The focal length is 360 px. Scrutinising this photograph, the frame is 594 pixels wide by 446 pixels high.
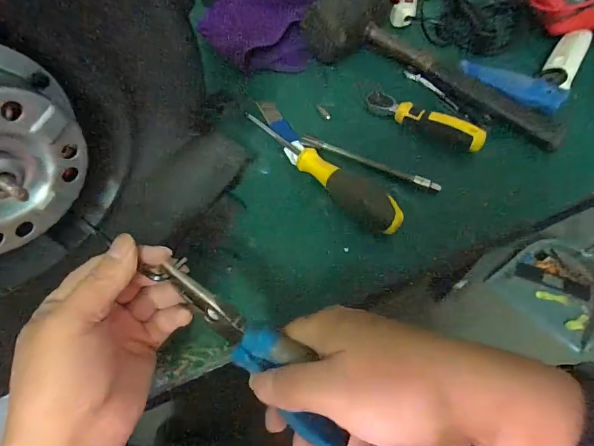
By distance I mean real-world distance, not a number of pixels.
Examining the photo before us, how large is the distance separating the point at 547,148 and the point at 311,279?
261 mm

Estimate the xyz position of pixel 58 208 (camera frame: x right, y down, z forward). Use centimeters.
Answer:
(-14.1, -0.9, 21.2)

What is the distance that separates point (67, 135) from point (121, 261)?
0.075 m

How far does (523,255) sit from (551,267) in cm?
7.9

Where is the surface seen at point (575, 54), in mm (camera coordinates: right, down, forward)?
(289, -175, 378)

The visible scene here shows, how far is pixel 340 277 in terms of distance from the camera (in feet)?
1.017

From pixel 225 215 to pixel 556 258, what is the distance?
1.190m

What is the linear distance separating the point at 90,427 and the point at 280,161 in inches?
10.22

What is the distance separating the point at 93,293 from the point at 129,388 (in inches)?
2.28

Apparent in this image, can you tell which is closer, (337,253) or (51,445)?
(51,445)

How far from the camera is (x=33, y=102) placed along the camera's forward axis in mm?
172

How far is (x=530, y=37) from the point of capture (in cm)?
43.2

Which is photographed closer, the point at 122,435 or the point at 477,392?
the point at 477,392

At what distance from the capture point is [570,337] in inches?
41.29

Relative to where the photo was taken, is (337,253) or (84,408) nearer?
(84,408)

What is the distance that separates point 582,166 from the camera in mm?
1136

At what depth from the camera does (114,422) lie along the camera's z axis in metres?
0.194

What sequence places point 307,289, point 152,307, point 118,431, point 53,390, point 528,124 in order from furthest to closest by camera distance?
point 528,124, point 307,289, point 152,307, point 118,431, point 53,390

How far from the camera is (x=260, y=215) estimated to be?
0.334 m

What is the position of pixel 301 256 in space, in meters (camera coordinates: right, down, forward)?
(0.004, 0.029, 0.320)

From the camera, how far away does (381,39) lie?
1.306 feet

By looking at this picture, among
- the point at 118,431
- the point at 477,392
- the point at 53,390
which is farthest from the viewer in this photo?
the point at 118,431

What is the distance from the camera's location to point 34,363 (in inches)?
6.99
